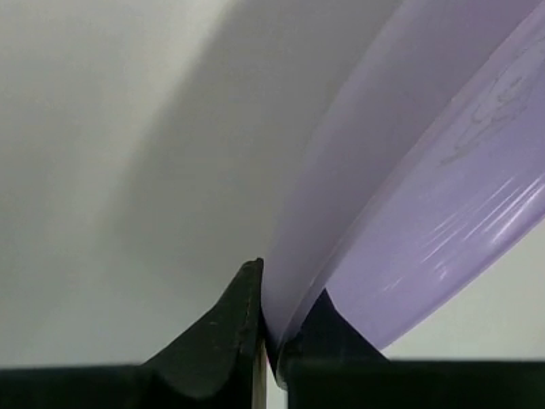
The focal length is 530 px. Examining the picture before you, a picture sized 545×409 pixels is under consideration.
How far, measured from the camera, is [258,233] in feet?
0.681

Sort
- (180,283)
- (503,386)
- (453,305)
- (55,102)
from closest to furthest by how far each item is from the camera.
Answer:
1. (503,386)
2. (55,102)
3. (180,283)
4. (453,305)

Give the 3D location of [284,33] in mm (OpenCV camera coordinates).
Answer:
(4, -57, 180)

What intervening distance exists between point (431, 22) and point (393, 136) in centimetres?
1.5

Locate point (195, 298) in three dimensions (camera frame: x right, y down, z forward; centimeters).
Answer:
(-3.0, 3.7, 21.2)

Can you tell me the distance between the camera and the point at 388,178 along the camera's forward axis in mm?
70

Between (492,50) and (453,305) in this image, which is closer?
(492,50)

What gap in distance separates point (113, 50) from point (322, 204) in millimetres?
114

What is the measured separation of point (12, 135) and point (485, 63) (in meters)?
0.152

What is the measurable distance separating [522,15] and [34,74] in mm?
147

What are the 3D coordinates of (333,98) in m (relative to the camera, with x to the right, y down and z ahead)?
(0.022, -0.038, 0.193)

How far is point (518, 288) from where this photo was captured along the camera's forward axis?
0.261 metres

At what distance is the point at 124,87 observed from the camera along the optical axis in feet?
0.569

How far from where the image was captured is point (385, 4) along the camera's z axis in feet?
0.604

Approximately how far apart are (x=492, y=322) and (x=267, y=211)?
0.142m

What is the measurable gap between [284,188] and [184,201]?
0.038 meters

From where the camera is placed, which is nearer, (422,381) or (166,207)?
(422,381)

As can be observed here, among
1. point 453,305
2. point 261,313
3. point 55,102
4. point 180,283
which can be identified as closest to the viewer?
point 261,313

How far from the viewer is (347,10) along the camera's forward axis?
0.181 meters

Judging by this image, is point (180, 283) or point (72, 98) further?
point (180, 283)

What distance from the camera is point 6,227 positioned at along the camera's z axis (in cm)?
18.2

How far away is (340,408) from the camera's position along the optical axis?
0.032 metres

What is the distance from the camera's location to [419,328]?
9.91 inches
